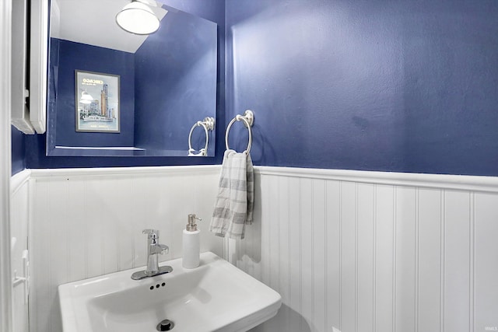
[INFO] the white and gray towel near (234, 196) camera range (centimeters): 118.3
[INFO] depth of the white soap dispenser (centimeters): 115.5
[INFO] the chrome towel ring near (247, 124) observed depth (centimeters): 120.9
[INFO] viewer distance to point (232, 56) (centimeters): 136.6
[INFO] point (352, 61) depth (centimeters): 92.4
